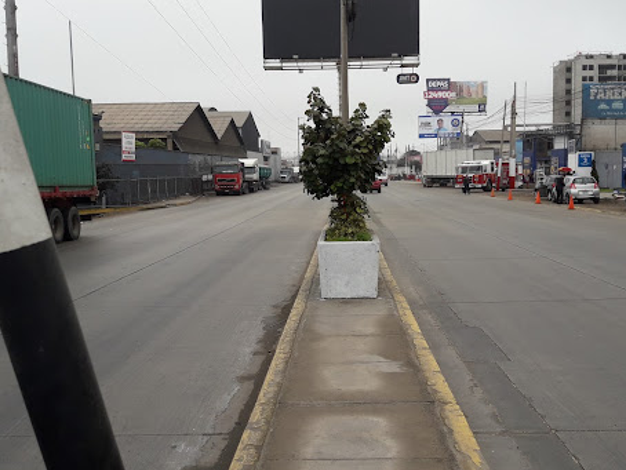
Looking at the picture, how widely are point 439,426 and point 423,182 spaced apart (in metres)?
74.9

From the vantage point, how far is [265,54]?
27868 millimetres

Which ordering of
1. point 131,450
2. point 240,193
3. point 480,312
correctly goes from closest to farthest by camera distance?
1. point 131,450
2. point 480,312
3. point 240,193

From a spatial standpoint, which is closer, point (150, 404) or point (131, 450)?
point (131, 450)

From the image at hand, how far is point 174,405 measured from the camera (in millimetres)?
5637

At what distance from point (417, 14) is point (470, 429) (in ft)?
82.9

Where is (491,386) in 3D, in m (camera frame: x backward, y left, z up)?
(-5.93, -1.56, -1.32)

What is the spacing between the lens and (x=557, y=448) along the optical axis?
15.0ft

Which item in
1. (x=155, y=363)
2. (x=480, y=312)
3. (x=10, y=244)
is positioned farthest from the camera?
(x=480, y=312)

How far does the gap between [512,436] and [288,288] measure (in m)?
6.60

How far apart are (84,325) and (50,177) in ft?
33.3

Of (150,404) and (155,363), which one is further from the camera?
(155,363)

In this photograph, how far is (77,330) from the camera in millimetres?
1634

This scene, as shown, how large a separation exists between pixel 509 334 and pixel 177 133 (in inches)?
2388

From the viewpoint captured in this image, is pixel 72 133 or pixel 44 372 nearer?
pixel 44 372

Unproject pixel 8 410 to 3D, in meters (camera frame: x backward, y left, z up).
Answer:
(-5.62, 2.48, -1.42)

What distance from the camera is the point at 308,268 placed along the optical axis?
13.2 metres

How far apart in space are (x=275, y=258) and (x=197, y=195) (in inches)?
1738

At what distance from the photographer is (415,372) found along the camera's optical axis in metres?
5.96

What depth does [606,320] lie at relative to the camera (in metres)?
8.32

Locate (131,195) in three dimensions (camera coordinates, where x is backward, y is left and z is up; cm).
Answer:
(-4120, 1092, 242)

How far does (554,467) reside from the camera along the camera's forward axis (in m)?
4.28

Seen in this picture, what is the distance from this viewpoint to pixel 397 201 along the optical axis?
1627 inches
